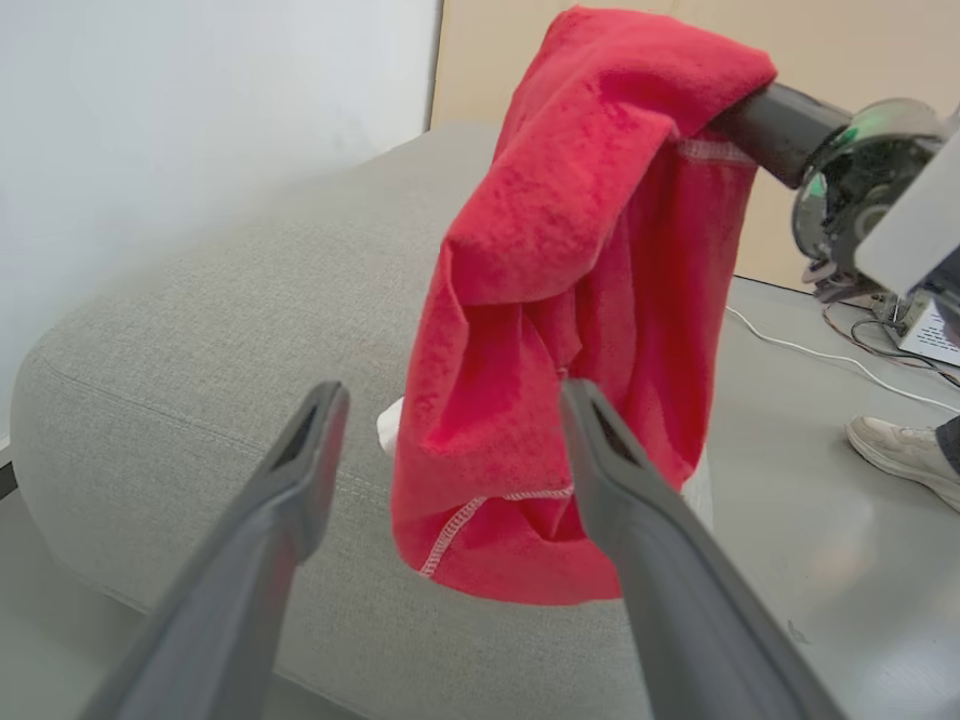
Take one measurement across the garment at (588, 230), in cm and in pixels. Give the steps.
Real size ≈ 25.2 cm
Edge pixels: (519, 601), (630, 11)
Size in pixels = √((630 - 519)² + (601 - 11)²) = 600 px
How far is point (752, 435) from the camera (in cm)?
93.6
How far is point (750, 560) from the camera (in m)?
0.715
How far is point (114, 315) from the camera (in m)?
0.420
